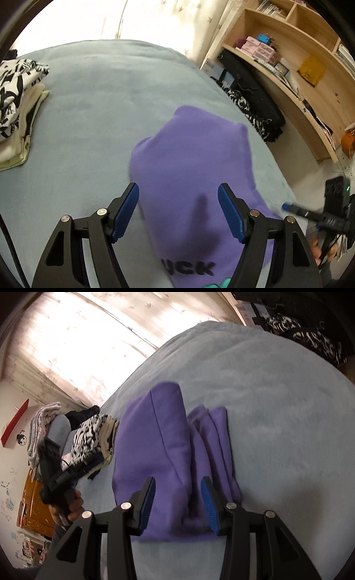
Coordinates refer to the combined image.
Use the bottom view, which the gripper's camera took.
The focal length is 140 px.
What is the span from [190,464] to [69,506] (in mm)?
242

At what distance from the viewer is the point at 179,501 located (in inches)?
6.51

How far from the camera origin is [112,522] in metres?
0.06

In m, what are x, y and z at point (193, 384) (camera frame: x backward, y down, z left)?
(-0.391, -0.188, -0.048)

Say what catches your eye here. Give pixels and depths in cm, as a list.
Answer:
- sweatshirt [168, 451]: 20.0 cm

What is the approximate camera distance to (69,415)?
1.11m

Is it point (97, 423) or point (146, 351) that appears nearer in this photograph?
point (97, 423)

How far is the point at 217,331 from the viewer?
0.48 meters

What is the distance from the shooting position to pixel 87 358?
2.974ft

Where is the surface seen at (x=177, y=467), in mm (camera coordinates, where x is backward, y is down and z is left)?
(-187, 32, 1)

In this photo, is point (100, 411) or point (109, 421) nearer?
point (109, 421)

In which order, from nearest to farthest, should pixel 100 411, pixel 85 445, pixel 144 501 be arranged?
pixel 144 501, pixel 85 445, pixel 100 411

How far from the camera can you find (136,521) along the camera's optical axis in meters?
0.07

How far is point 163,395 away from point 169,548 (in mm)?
271

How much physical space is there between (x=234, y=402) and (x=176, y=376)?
30.9cm

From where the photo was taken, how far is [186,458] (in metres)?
0.19

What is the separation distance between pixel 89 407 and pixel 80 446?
3.542 feet

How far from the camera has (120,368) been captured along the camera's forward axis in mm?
1091
